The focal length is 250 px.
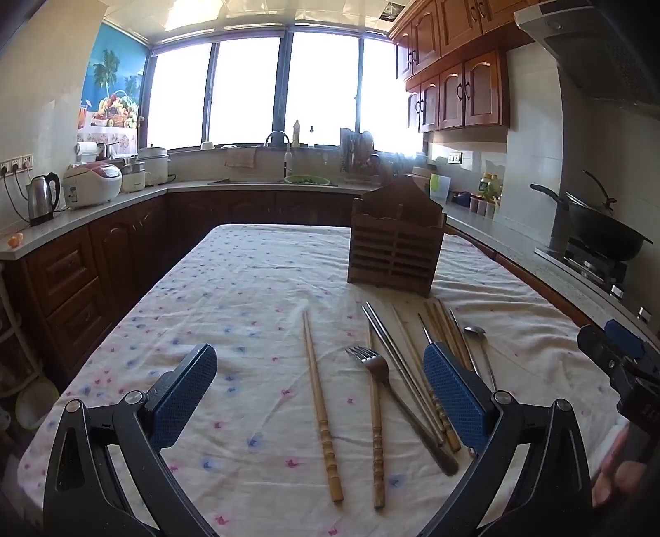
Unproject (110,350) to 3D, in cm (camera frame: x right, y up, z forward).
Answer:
(-23.4, -8.9, 20.6)

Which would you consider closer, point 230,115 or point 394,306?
point 394,306

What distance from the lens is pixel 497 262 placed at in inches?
23.43

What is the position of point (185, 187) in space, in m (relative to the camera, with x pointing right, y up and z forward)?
(-0.787, 0.498, 1.320)

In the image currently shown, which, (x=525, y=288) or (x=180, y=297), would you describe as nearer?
(x=180, y=297)

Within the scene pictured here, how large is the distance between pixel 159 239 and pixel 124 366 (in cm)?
136.0

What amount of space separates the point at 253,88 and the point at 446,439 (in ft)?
7.763

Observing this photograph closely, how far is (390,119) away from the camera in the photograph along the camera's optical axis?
1.856m

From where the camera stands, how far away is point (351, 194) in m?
1.408

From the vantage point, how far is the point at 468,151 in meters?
1.373

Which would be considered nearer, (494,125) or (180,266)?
(180,266)

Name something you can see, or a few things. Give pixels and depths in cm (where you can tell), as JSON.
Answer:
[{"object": "wooden slatted utensil holder", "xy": [395, 243], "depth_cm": 36.9}, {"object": "fork", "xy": [382, 372], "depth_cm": 22.1}, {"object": "floral cloth", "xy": [231, 298], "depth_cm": 34.1}, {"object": "kettle", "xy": [41, 198]}, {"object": "spoon", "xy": [472, 330], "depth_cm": 28.8}]

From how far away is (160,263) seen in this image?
1.326 m

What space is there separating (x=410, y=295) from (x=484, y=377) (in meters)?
0.188

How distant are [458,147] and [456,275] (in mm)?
1553

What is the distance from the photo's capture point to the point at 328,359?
0.246 metres

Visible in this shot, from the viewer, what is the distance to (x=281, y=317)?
1.020 feet

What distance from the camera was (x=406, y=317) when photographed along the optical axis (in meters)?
0.324
